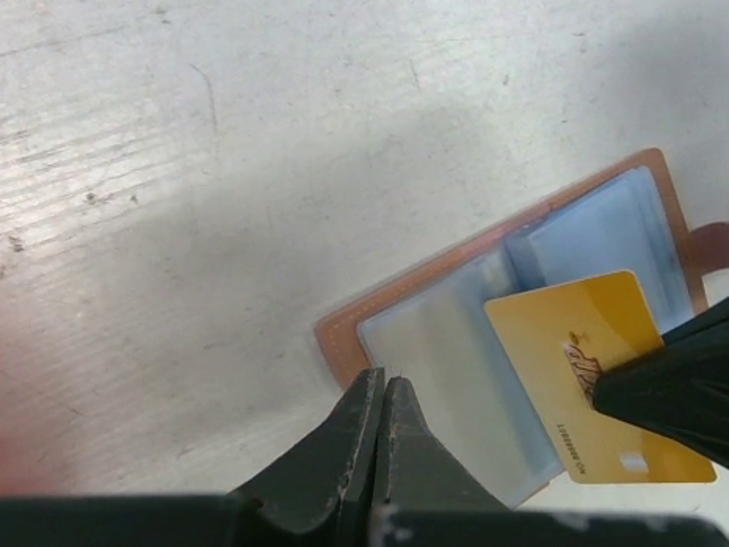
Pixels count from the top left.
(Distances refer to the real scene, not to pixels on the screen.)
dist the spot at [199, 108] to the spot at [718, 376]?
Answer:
17.1 cm
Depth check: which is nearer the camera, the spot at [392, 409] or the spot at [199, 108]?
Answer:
the spot at [392, 409]
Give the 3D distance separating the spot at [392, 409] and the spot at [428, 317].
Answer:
10.1 cm
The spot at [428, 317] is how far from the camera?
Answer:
21.5 cm
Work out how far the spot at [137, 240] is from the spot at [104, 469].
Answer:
7.1 cm
